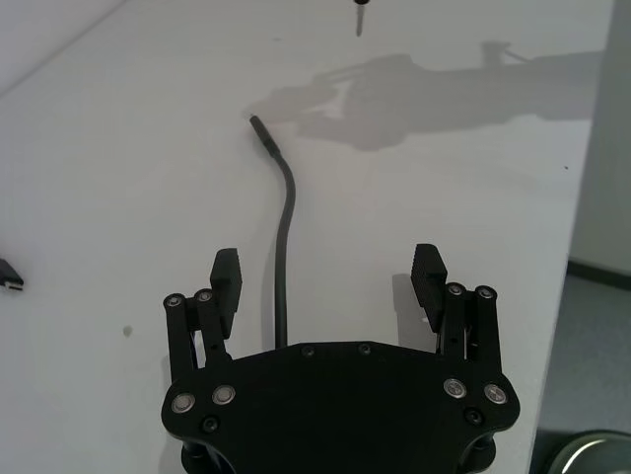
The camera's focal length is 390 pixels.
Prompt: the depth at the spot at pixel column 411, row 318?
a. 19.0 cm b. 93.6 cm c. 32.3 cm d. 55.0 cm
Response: a

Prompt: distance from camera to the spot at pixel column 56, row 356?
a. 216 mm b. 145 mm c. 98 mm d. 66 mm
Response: a

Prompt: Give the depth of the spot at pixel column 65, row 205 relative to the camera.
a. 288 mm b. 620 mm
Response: a

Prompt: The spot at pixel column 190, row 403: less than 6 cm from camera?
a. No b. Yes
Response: a

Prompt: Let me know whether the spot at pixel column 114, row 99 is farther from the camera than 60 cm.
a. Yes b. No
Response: b

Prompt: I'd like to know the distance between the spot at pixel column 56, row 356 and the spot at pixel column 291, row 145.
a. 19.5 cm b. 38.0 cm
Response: a

